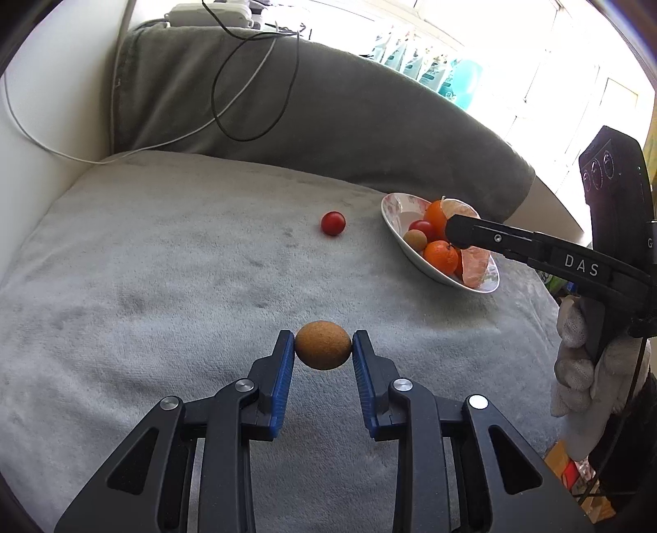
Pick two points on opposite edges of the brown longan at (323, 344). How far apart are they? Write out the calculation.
True size ~ 2.4 cm
Edges: (323, 320), (323, 370)
Apparent size = 370 - 320 = 50 px
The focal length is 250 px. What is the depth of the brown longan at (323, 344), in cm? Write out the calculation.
Distance = focal length * true size / apparent size = 250 * 2.4 / 50 = 12.0 cm
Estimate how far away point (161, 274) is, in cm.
15.9
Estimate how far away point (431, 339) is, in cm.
19.7
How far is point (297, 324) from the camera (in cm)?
17.2
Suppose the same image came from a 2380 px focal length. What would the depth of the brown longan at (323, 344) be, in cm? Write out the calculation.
Distance = focal length * true size / apparent size = 2380 * 2.4 / 50 = 114.2 cm
